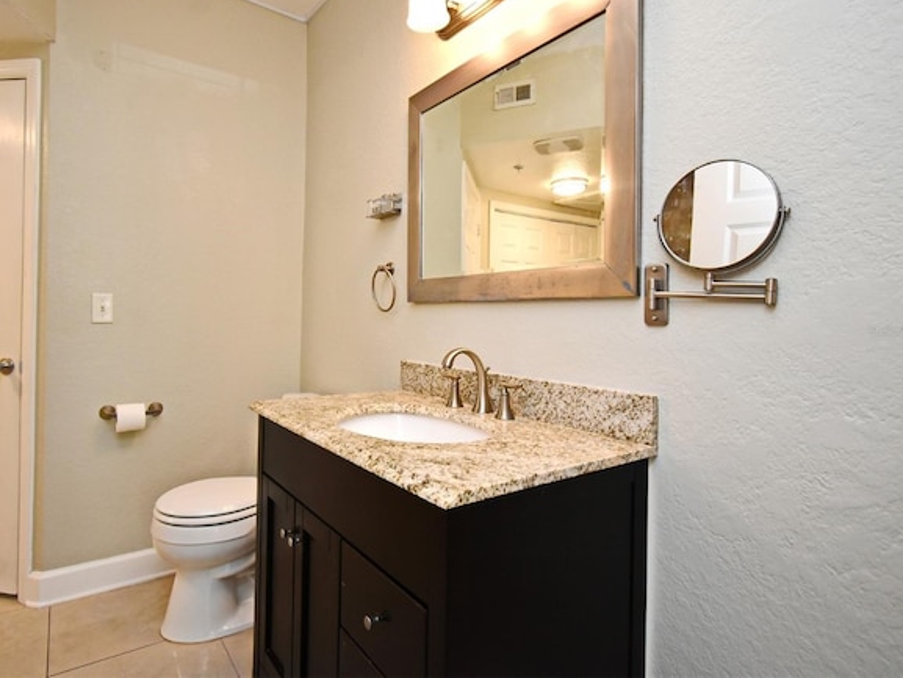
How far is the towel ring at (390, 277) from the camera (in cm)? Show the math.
Edge pixels: (381, 263), (385, 313)
Actual size: about 18.0 cm
Size in the image = sqrt((385 - 381)^2 + (313 - 263)^2) = 50 px
Focal length: about 500 px
Depth = focal length * actual size / size in the image = 500 * 18.0 / 50 = 180.0 cm
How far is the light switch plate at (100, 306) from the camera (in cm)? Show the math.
Edge pixels: (102, 292), (102, 323)
Actual size: about 12.5 cm
Size in the image = 323 - 292 = 31 px
Depth = focal length * actual size / size in the image = 500 * 12.5 / 31 = 201.6 cm
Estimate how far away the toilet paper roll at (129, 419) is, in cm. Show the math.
Edge pixels: (115, 418), (147, 418)
Actual size: about 12.8 cm
Size in the image = 147 - 115 = 32 px
Depth = focal length * actual size / size in the image = 500 * 12.8 / 32 = 200.0 cm
